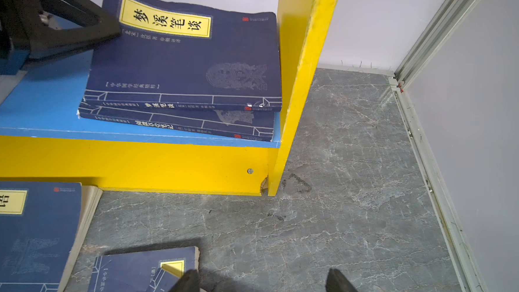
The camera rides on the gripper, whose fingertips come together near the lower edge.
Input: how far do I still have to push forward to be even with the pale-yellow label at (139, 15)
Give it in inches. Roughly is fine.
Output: 7 in.
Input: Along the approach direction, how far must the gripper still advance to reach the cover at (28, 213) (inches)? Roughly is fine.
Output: 6 in.
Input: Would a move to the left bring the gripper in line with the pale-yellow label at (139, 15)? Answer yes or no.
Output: Yes.
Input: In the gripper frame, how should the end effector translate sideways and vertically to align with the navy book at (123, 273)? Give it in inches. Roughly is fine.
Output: Left by 7 in and down by 5 in.
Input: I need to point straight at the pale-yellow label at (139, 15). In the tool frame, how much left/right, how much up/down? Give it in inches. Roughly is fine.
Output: Left by 5 in and up by 5 in.
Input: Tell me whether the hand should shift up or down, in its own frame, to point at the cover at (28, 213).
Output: Down.
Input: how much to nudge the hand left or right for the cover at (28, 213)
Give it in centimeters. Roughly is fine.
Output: Left by 32 cm.
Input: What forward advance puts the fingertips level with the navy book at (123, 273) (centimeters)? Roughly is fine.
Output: 11 cm.
